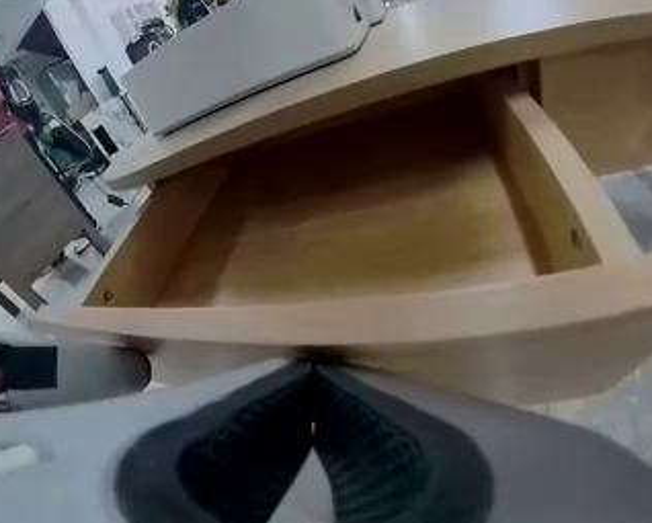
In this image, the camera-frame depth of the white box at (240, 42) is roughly 0.21 meters.
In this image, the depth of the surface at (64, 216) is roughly 1.10 meters.
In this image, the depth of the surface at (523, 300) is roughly 0.09 meters.
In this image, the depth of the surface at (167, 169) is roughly 0.22 meters.
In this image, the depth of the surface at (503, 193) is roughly 0.20 meters.
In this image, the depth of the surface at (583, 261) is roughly 0.11 meters.
